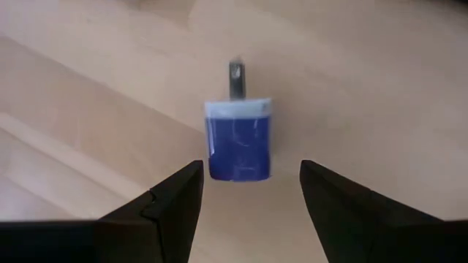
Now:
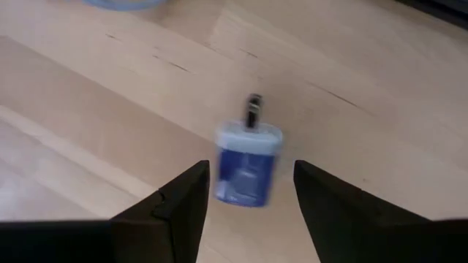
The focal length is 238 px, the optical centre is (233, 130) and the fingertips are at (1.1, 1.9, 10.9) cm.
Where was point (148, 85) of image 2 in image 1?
[128, 71]
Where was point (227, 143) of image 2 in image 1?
[214, 112]
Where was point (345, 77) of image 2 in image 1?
[331, 53]
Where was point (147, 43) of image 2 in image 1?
[126, 27]
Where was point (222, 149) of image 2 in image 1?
[210, 119]
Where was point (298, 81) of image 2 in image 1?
[284, 59]
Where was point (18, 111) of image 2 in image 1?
out of view
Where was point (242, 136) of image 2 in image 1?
[229, 103]
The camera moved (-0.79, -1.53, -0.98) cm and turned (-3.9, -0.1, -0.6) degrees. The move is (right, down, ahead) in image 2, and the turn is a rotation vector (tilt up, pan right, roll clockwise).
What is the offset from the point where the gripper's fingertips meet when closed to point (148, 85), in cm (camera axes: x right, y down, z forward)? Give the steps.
In image 1: (128, 71)
Lens distortion: small
Corrected for the turn = (128, 71) rotated by (3.9, 0.1, 0.6) degrees = (127, 52)
Parallax in y = 52 − 85 = -33 px
Pixels from centre = 52 − 130 = -78 px
Depth = (focal length × move down − pixels from centre × move ahead) / parallax = (238 × (-1.53) − (-78) × (-0.98)) / (-33) = (-364.14 − 76.44) / (-33) = -440.58 / (-33) = 13.4 cm
Right of the camera = (x − centre x) × depth / focal length = (148 − 233) × 13.4 / 238 = -4.8 cm
Down from the camera = (y − centre y) × depth / focal length = (85 − 130) × 13.4 / 238 = -2.5 cm
Offset = (right, down, depth) − fingertips = (-4.8, -2.5, 13.4) − (1.1, 1.9, 10.9) = (-5.9, -4.4, 2.5) cm
Would closing now pinch that exact spot? no
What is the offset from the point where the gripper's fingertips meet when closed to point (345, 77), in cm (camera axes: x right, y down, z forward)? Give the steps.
In image 1: (331, 53)
Lens distortion: small
Corrected for the turn = (331, 53) rotated by (3.9, 0.1, 0.6) degrees = (335, 36)
Parallax in y = 36 − 77 = -41 px
Pixels from centre = 36 − 130 = -94 px
Depth = (focal length × move down − pixels from centre × move ahead) / parallax = (238 × (-1.53) − (-94) × (-0.98)) / (-41) = (-364.14 − 92.12) / (-41) = -456.26 / (-41) = 11.1 cm
Right of the camera = (x − centre x) × depth / focal length = (345 − 233) × 11.1 / 238 = 5.2 cm
Down from the camera = (y − centre y) × depth / focal length = (77 − 130) × 11.1 / 238 = -2.5 cm
Offset = (right, down, depth) − fingertips = (5.2, -2.5, 11.1) − (1.1, 1.9, 10.9) = (4.1, -4.4, 0.2) cm
Would closing now pinch that exact spot? no
